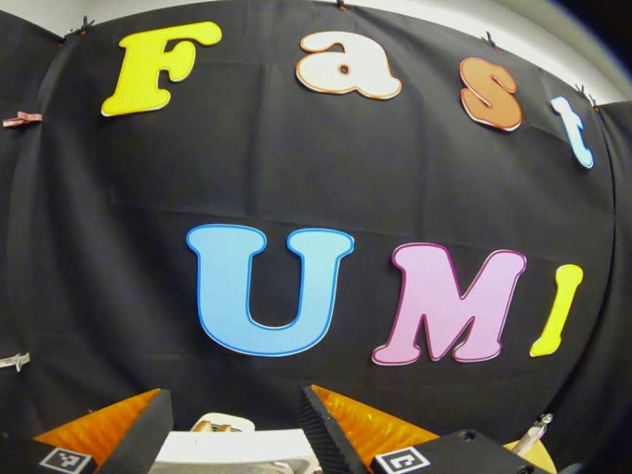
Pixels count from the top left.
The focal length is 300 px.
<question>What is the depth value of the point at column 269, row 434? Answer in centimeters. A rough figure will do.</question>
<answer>23 cm</answer>
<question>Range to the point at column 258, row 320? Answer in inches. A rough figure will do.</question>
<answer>23 in</answer>
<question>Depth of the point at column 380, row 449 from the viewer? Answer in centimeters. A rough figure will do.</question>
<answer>8 cm</answer>
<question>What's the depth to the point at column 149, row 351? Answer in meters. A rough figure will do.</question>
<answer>0.55 m</answer>
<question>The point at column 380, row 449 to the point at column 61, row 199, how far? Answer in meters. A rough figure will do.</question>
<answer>0.79 m</answer>
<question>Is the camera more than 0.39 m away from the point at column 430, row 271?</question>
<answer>yes</answer>
